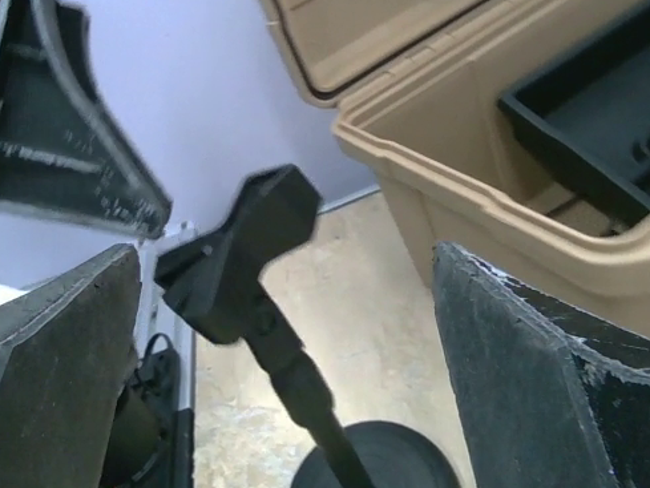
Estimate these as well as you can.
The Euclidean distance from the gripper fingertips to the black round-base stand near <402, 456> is twenty-six centimetres.
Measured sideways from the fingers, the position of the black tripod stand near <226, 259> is two centimetres to the left.
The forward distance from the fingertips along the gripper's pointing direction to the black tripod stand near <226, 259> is six centimetres.
